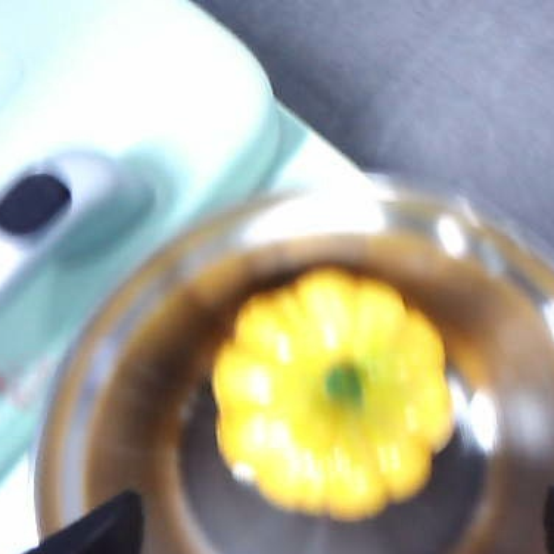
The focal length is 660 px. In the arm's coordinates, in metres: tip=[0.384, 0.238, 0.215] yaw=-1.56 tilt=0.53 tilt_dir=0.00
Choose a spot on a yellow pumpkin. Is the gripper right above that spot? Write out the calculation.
Yellow pumpkin: pixel (335, 389)
Spot straight below the gripper: (339, 490)
Gap right in the picture: about -0.002 m
Gap up in the picture: about 0.030 m
Picture right, in the arm's axes = (cos(yaw), sin(yaw)) = (cos(-1.56), sin(-1.56)) = (0.011, -1.000)
Picture up, in the arm's axes = (-sin(yaw), cos(yaw)) = (1.000, 0.011)
Move = gap right * picture right + gap up * picture up = -0.002 * (0.011, -1.000) + 0.030 * (1.000, 0.011) = (0.030, 0.002) m
Goal = tip + move = (0.384, 0.238) + (0.030, 0.002) = (0.414, 0.240) m
Distance to move = sqrt(0.030^2 + 0.002^2) = 0.030 m
Lined up (within 0.02 m)? 0.030 >= 0.02, so no
